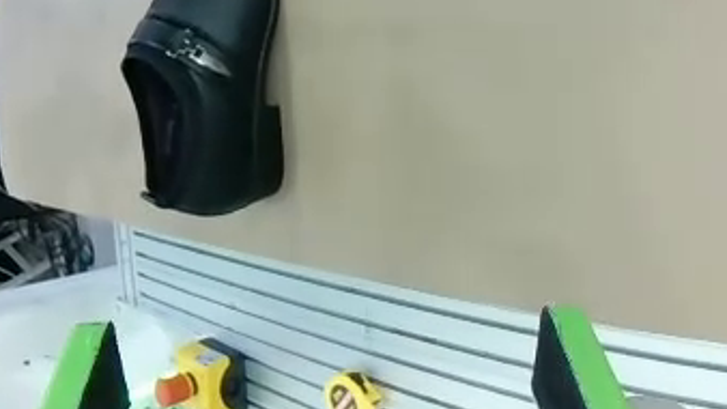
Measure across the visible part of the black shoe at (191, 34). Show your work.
Actual size: about 10.1 cm
Edge pixels: (133, 36), (271, 32)
Size in the image = sqrt((271 - 133)^2 + (36 - 32)^2) = 138 px
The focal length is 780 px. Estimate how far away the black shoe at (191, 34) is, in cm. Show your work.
Depth = focal length * actual size / size in the image = 780 * 10.1 / 138 = 57.1 cm
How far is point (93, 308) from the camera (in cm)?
211.8
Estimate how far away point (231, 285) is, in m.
0.912
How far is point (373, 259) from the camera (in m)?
0.528
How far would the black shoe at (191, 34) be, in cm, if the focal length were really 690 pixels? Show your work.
Depth = focal length * actual size / size in the image = 690 * 10.1 / 138 = 50.5 cm
